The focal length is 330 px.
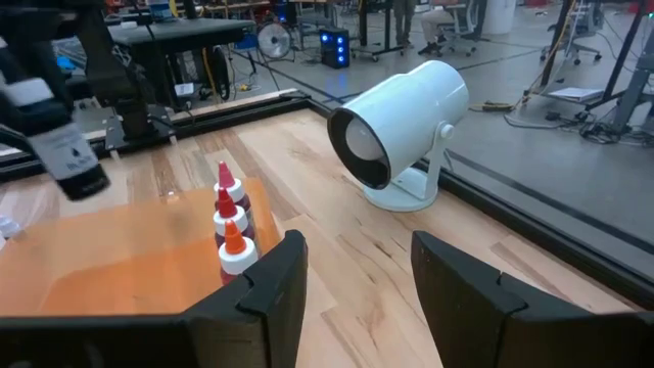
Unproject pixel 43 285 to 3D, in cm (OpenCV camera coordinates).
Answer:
(-30.8, 10.8, 35.4)

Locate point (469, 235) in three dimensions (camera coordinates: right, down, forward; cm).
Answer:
(16.6, 5.8, 38.8)

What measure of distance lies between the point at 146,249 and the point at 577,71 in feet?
13.719

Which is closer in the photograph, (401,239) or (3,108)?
(3,108)

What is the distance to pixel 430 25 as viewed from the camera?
4381 mm

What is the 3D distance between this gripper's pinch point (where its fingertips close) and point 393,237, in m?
0.297

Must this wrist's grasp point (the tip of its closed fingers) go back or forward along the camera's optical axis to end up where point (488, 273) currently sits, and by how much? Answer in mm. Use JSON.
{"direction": "back", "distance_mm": 36}

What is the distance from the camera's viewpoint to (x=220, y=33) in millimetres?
1274

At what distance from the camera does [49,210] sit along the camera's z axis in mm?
492

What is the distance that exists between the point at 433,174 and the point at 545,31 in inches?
215.18

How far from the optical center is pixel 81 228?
356 mm

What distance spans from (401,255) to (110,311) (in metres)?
0.305

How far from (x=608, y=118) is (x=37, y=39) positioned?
11.404 ft

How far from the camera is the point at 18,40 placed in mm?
249

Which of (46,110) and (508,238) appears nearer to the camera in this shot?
(46,110)

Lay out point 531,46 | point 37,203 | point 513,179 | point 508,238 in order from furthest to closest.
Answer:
point 531,46 > point 513,179 > point 37,203 > point 508,238

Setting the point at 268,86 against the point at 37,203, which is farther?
the point at 268,86

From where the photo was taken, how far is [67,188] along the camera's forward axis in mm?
268

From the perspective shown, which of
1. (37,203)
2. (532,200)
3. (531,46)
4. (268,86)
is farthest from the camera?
(531,46)

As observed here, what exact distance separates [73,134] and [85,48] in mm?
383

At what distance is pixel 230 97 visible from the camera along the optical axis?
5.665 ft

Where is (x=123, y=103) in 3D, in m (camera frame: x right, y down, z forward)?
(-0.383, -0.154, 0.614)

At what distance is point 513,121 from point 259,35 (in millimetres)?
3350

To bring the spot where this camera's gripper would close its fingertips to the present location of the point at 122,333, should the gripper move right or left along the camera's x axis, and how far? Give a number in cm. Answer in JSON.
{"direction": "left", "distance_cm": 3.3}

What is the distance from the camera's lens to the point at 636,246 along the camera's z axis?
1.557 meters

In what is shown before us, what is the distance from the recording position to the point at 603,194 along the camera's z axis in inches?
75.39

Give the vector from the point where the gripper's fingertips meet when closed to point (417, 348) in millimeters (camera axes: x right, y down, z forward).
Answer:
(65, 118, 168)
